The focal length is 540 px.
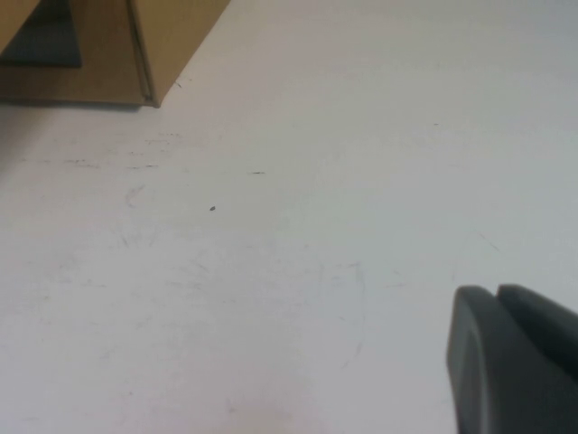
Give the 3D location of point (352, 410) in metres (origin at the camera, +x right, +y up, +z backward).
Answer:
(0.031, -0.083, -0.243)

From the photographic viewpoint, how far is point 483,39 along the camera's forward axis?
1.739 feet

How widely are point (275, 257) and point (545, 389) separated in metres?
0.264

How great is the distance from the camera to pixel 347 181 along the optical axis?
0.369 m

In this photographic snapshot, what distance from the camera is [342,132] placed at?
16.32 inches

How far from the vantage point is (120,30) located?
41.1cm

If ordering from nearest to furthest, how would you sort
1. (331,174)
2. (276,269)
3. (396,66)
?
(276,269)
(331,174)
(396,66)

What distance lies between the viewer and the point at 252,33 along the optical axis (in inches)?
22.07

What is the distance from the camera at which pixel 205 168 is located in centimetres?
38.6

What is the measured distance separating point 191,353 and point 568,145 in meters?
0.301

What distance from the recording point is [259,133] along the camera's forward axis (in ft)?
1.368

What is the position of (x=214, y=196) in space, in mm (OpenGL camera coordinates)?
(-45, 18, -362)

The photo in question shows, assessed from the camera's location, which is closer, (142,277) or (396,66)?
(142,277)

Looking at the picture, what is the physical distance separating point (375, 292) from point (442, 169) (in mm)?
125

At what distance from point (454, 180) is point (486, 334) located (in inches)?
11.78

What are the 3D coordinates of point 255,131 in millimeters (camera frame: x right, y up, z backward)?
(-20, 71, -419)

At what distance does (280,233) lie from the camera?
1.088 ft

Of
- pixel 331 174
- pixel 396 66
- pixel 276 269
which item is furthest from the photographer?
pixel 396 66

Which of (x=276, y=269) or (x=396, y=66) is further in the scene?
(x=396, y=66)

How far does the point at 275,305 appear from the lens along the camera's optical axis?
0.951 feet

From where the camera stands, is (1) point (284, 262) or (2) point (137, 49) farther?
(2) point (137, 49)

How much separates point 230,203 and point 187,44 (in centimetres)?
21.0

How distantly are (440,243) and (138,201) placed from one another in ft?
0.634
